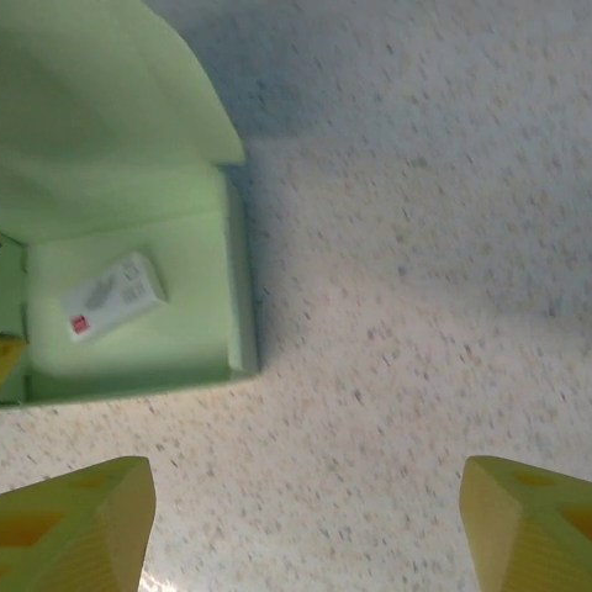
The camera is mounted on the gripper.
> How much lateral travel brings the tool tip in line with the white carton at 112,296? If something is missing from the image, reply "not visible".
left by 4.1 inches
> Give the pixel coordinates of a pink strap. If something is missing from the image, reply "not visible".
not visible
